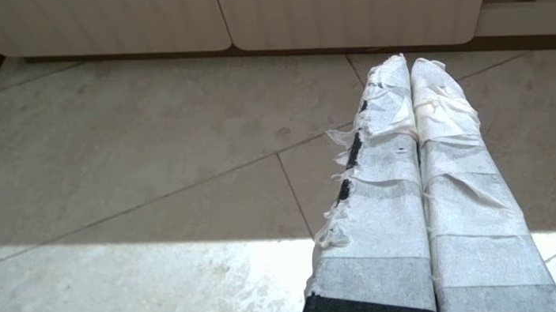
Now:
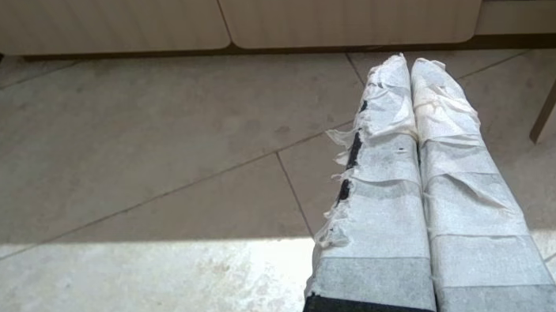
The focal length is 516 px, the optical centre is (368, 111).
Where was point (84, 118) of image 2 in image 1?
[85, 119]
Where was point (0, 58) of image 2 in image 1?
[2, 59]
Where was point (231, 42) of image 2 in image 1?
[232, 44]
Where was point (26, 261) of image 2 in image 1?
[27, 262]
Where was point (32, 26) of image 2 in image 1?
[33, 28]
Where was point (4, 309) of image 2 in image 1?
[5, 310]
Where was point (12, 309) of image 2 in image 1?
[13, 310]
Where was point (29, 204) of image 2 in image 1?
[30, 205]
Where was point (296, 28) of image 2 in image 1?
[296, 30]
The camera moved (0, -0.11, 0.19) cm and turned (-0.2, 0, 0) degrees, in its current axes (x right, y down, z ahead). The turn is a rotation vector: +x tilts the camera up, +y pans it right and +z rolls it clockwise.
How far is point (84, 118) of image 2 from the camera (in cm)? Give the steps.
In image 1: (85, 119)
Lens distortion: small
Corrected for the turn = (85, 119) rotated by (0.2, 0, 0) degrees = (85, 117)
Parallax in x = 85 - 84 = 1 px, too small to triangulate
Depth by eye ≈ 89.8 cm
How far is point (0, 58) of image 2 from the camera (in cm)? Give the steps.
In image 1: (2, 59)
Lens distortion: small
Corrected for the turn = (2, 59) rotated by (0.2, 0, 0) degrees = (2, 57)
Parallax in x = 2 - 0 = 2 px, too small to triangulate
Depth by eye ≈ 97.4 cm
